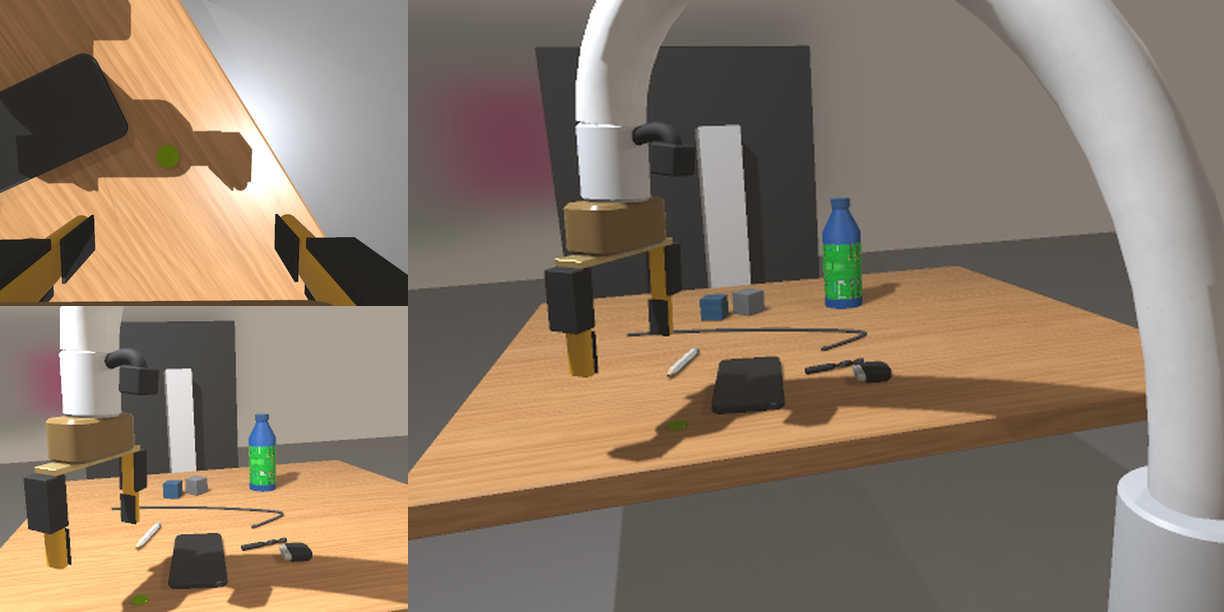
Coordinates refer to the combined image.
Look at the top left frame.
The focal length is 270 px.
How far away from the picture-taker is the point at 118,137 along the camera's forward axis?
0.714 ft

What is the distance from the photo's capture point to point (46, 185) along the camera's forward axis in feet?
0.758

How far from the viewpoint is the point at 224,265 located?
0.799 ft

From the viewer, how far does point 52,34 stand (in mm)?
213

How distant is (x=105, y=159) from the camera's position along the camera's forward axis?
228 mm

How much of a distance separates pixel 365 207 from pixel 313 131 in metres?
0.316

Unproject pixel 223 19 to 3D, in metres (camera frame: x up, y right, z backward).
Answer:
(0.400, 0.058, -0.814)

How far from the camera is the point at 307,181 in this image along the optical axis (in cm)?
89.1

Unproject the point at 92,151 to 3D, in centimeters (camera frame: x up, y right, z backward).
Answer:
(0.1, -9.3, -22.7)

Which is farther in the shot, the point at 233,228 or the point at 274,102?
the point at 274,102

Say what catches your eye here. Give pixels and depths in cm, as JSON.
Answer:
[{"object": "phone", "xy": [56, 119], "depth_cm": 21.5}, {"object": "coin", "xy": [168, 156], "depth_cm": 22.6}]

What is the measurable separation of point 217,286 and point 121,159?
0.471 feet

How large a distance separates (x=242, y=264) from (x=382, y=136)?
2.760 ft

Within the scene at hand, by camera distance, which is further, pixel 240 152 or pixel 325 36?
pixel 325 36

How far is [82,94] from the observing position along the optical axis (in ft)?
0.695

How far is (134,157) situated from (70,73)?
0.081 metres

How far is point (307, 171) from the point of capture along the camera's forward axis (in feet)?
2.908

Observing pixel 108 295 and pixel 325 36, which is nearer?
pixel 108 295
